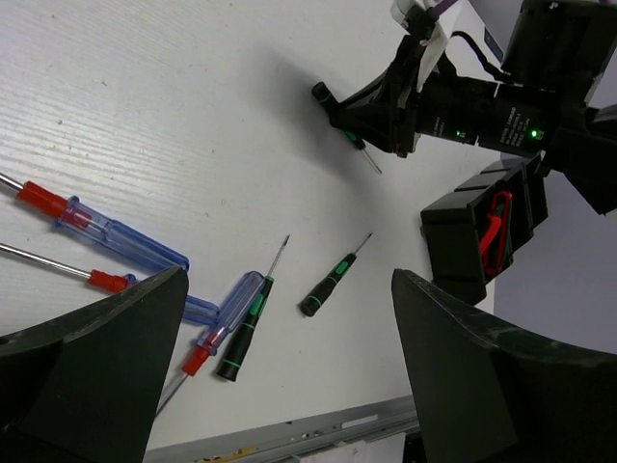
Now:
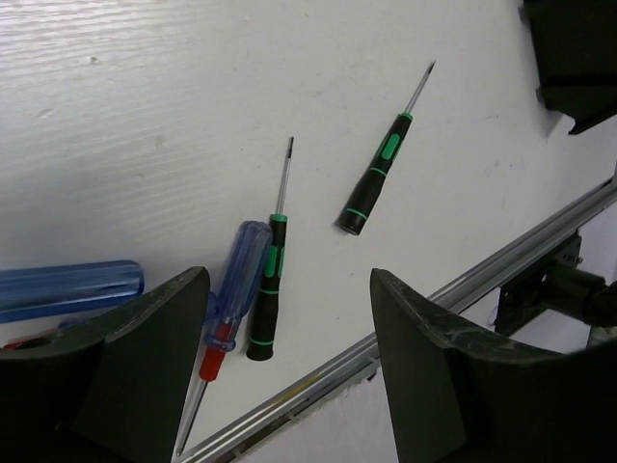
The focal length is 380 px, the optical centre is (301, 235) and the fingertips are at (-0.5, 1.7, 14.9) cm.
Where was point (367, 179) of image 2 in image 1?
[325, 282]
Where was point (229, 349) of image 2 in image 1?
[212, 354]
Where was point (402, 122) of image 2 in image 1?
[350, 257]
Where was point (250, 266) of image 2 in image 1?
[246, 297]
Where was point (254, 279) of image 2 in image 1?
[244, 308]
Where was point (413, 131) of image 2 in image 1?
[355, 267]
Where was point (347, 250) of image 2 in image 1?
[301, 329]
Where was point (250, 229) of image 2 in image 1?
[252, 275]
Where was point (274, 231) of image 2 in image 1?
[264, 284]
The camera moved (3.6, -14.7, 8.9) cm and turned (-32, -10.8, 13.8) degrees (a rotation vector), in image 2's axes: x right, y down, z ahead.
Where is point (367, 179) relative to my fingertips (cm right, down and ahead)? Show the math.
Same point in image 1: (325, 282)
Lens distortion: small
Without the rotation = (325, 282) rotated by (32, 10.8, -13.8) degrees = (390, 39)
Parallax in y = 39 − 179 = -140 px
Pixels from centre = 39 − 235 = -196 px
Depth = (focal length × move down − pixels from centre × move ahead) ÷ parallax = (380 × (-14.7) − (-196) × 8.9) ÷ (-140) = (-5586 − (-1744.4)) ÷ (-140) = -3841.6 ÷ (-140) = 27.4 cm
Right of the camera = (x − centre x) × depth ÷ focal length = (367 − 301) × 27.4 ÷ 380 = 4.8 cm
Down from the camera = (y − centre y) × depth ÷ focal length = (179 − 235) × 27.4 ÷ 380 = -4.0 cm
From the fingertips = (right, down, depth) − fingertips = (4.8, -4.0, 27.4) − (-0.5, 1.7, 14.9) = (5.3, -5.7, 12.5) cm
Would the fingertips close on that exact spot? no
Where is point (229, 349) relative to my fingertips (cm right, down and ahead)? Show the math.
Same point in image 1: (212, 354)
Lens distortion: small
Without the rotation = (212, 354) rotated by (32, 10.8, -13.8) degrees = (291, 146)
Parallax in y = 146 − 349 = -203 px
Pixels from centre = 146 − 235 = -89 px
Depth = (focal length × move down − pixels from centre × move ahead) ÷ parallax = (380 × (-14.7) − (-89) × 8.9) ÷ (-203) = (-5586 − (-792.1)) ÷ (-203) = -4793.9 ÷ (-203) = 23.6 cm
Right of the camera = (x − centre x) × depth ÷ focal length = (229 − 301) × 23.6 ÷ 380 = -4.5 cm
Down from the camera = (y − centre y) × depth ÷ focal length = (349 − 235) × 23.6 ÷ 380 = 7.1 cm
From the fingertips = (right, down, depth) − fingertips = (-4.5, 7.1, 23.6) − (-0.5, 1.7, 14.9) = (-4.0, 5.4, 8.7) cm
Would the fingertips close on that exact spot? no
